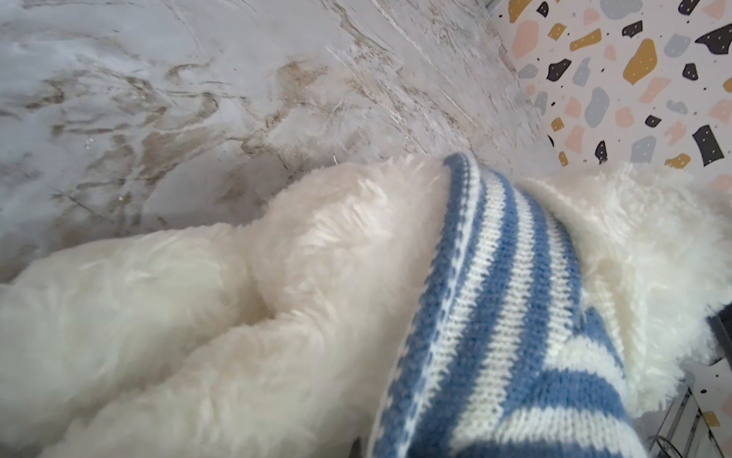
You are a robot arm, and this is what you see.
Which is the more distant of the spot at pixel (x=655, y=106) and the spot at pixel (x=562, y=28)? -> spot at pixel (x=562, y=28)
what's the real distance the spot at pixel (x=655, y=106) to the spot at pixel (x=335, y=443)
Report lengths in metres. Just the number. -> 0.726
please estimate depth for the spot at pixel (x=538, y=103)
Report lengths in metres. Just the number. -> 0.716
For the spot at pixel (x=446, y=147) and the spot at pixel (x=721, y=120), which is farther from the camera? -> spot at pixel (x=721, y=120)
